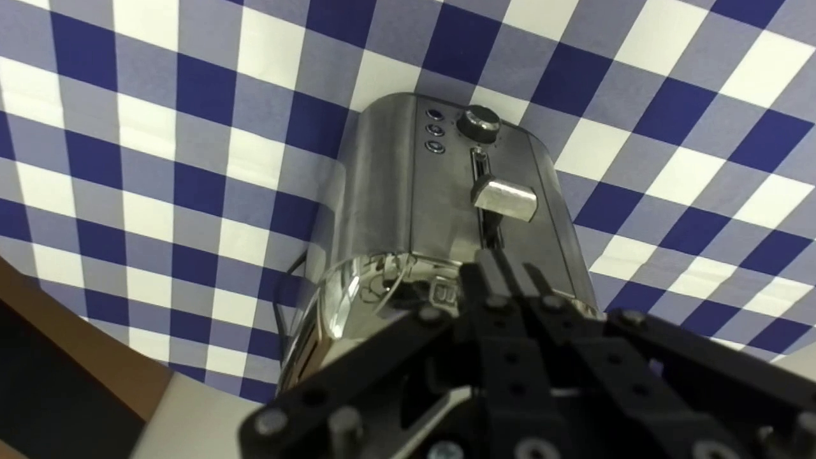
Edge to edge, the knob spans 24 mm.
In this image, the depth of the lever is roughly 207 mm.
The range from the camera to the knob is 276 mm.
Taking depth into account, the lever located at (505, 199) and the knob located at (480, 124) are 84 mm apart.
